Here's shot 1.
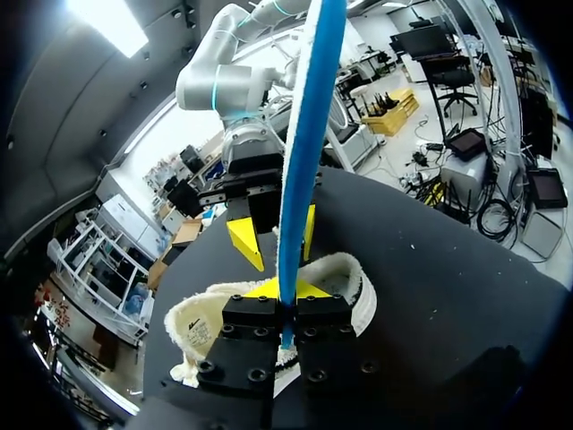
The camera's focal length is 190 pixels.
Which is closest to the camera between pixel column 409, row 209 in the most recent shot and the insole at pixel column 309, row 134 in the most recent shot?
the insole at pixel column 309, row 134 in the most recent shot
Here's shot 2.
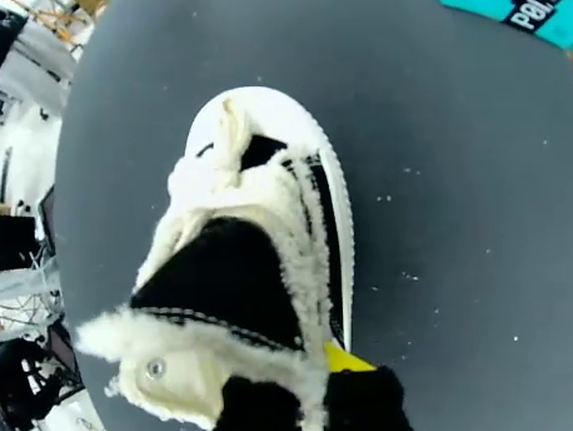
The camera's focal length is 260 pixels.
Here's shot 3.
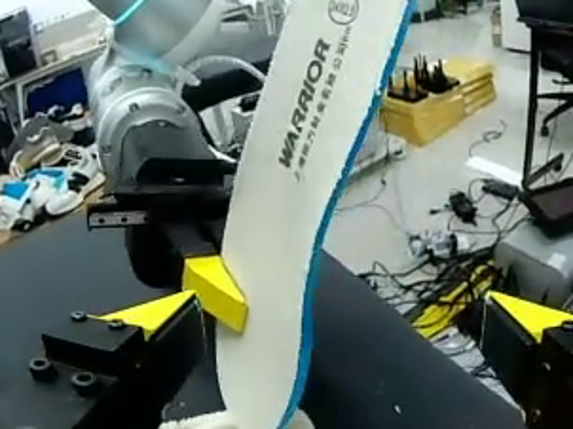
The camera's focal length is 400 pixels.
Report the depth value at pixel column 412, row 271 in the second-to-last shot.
6.3 inches
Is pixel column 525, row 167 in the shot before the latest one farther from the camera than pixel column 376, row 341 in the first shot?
yes
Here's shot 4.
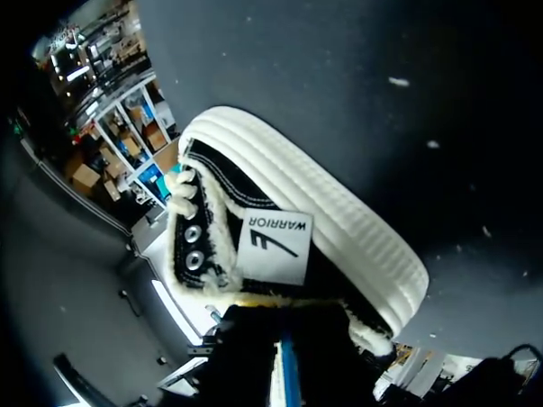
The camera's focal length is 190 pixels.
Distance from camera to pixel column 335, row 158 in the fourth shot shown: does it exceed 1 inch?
yes
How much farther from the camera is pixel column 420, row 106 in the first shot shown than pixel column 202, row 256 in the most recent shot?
68.3 inches
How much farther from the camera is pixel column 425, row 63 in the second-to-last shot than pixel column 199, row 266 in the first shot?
66.2 inches
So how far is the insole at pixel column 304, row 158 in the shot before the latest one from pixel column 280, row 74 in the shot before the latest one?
1.6 inches
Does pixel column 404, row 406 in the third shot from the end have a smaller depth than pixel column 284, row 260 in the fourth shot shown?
no
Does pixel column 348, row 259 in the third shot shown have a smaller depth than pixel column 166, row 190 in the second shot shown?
no
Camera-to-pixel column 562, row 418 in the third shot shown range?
2.3 inches
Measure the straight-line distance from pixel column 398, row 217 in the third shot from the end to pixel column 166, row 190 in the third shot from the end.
6.9 inches
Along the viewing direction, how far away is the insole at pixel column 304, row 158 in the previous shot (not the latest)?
5.9 inches
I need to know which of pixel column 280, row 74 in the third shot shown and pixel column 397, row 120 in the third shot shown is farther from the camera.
pixel column 397, row 120 in the third shot shown
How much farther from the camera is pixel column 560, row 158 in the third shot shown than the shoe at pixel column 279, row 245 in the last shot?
60.2 inches
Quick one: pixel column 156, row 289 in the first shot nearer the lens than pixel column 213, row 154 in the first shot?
yes
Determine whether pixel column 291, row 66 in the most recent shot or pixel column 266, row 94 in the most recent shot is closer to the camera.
pixel column 291, row 66 in the most recent shot
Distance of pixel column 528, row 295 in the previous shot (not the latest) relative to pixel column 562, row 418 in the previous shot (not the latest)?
40.8 inches
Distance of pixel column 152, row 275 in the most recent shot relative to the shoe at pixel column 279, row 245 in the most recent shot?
167.3 inches
